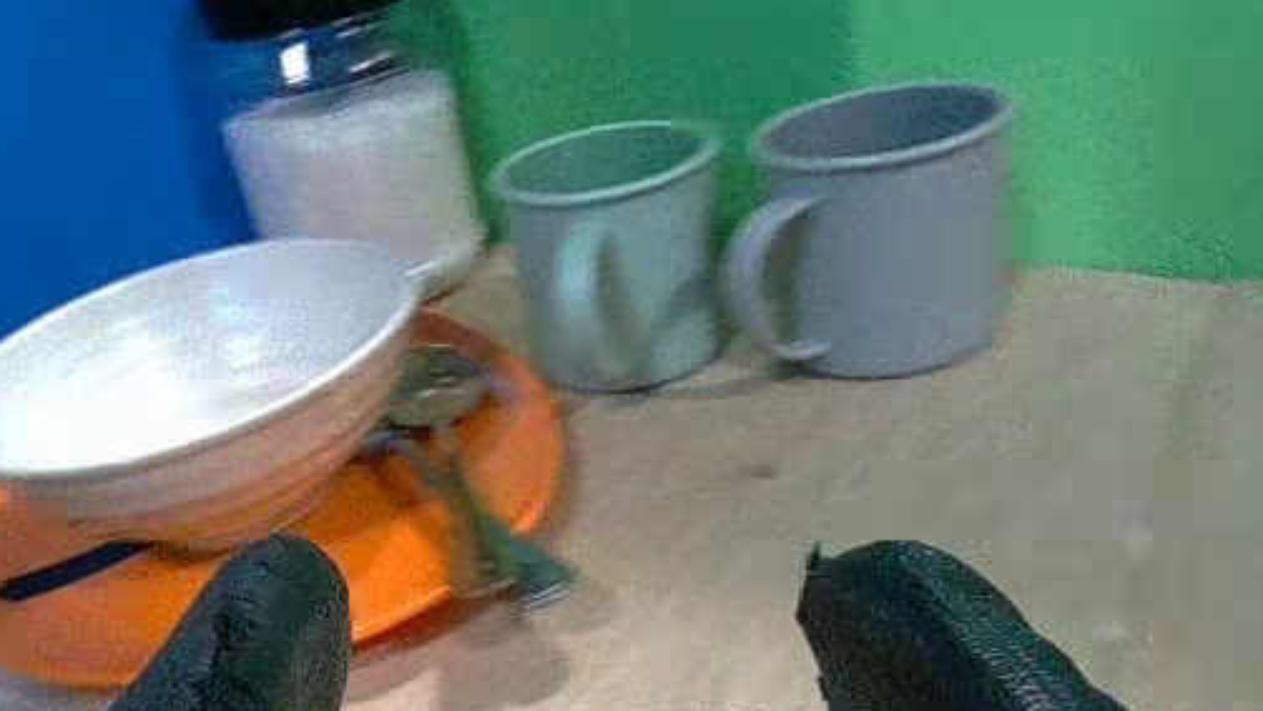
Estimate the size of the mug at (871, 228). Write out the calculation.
Real size: about 8.7 cm
Endpoints: (740, 224), (1004, 233)
Size in pixels = sqrt((1004 - 740)^2 + (233 - 224)^2) = 264 px
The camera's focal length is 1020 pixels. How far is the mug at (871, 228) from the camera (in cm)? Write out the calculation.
Depth = focal length * real size / size in pixels = 1020 * 8.7 / 264 = 33.6 cm
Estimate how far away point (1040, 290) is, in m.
0.391
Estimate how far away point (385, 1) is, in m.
0.447
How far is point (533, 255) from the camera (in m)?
0.373
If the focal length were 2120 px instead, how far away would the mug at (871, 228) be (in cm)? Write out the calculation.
Depth = focal length * real size / size in pixels = 2120 * 8.7 / 264 = 69.9 cm
